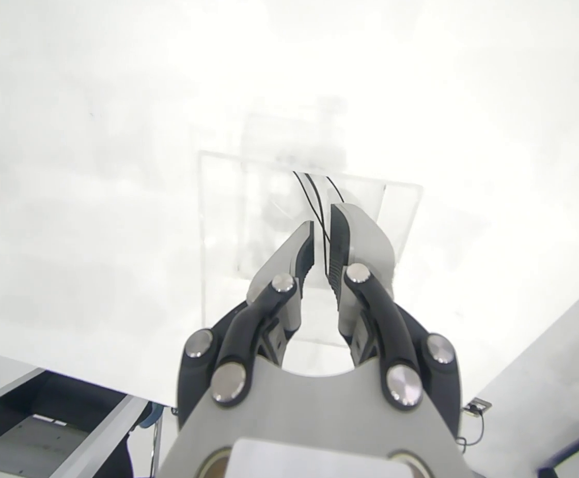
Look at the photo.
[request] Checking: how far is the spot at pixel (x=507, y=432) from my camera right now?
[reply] 117.0 cm.
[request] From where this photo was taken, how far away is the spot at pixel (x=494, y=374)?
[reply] 17.3 cm.
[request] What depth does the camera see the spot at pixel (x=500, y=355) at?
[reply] 16.5 cm.
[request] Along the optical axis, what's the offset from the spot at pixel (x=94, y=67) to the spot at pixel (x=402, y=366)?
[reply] -6.8 cm.
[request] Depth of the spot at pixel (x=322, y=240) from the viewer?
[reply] 14.6 cm.
